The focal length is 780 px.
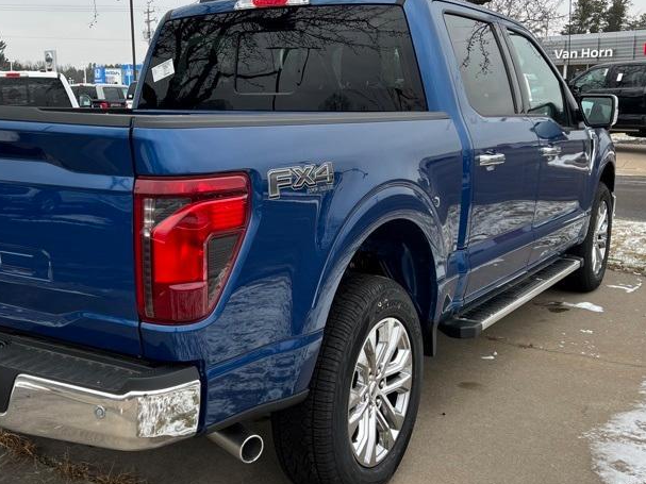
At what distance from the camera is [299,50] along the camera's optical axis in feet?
12.4

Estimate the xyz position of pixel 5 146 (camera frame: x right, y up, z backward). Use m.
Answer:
(-0.94, 0.29, -2.23)

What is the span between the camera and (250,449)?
252cm

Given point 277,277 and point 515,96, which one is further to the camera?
point 515,96

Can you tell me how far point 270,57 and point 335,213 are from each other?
151 cm

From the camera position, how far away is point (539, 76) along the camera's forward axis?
5.07 metres

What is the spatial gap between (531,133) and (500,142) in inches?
20.8

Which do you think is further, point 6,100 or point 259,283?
point 6,100

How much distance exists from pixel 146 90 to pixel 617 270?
15.9 ft

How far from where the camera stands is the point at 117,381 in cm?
211

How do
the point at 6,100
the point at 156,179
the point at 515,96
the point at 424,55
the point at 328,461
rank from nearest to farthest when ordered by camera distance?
the point at 156,179 → the point at 328,461 → the point at 424,55 → the point at 515,96 → the point at 6,100

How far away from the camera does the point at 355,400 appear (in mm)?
2904

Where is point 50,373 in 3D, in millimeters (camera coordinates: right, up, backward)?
(-786, -382, -2180)

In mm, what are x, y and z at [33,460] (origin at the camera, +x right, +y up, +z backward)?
(-1274, -962, -3320)

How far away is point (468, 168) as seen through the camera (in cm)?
362

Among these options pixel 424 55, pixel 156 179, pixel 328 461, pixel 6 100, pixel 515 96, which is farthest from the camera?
pixel 6 100

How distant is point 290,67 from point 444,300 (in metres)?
1.34

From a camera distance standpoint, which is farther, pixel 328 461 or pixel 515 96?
pixel 515 96

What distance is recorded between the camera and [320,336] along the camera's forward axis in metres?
2.60

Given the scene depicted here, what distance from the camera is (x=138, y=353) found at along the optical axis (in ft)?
7.16

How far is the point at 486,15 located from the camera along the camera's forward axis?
4.40 metres

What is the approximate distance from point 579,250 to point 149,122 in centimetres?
475

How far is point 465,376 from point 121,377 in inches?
109
